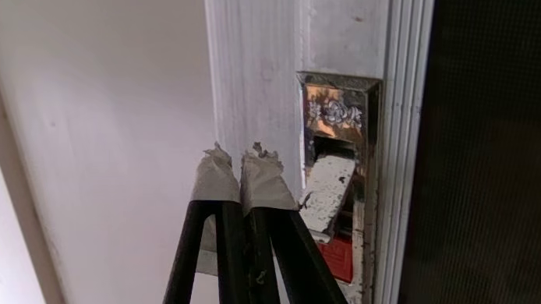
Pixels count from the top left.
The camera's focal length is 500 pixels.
Say which is nearer to the lens: the surface at (x=100, y=77) or the surface at (x=83, y=182). surface at (x=100, y=77)
So how far away from us is the surface at (x=91, y=44) in this picture (centimeters)? Just the number. 55.3
What's the depth to the surface at (x=125, y=199) (centimeters)? Just the number. 64.1
Identify the one closer to the camera: the surface at (x=88, y=160) or the surface at (x=201, y=111). surface at (x=201, y=111)
I'd like the distance from the camera to the surface at (x=132, y=183). Measure in centimeters. Just the number. 61.7
